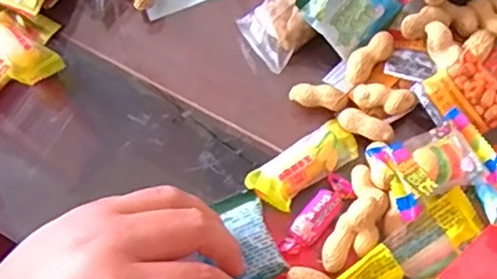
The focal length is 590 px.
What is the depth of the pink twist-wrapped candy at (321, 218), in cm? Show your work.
Endpoints: (345, 178), (285, 254)
Actual size ≈ 5.8 cm
Apparent size = √((345 - 285)² + (254 - 178)²) = 97 px
Depth = focal length × actual size / apparent size = 590 × 5.8 / 97 = 35.3 cm
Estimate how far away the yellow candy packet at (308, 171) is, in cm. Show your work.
Endpoints: (260, 199), (346, 131)
Actual size ≈ 6.6 cm
Apparent size = √((346 - 260)² + (199 - 131)²) = 110 px
Depth = focal length × actual size / apparent size = 590 × 6.6 / 110 = 35.4 cm
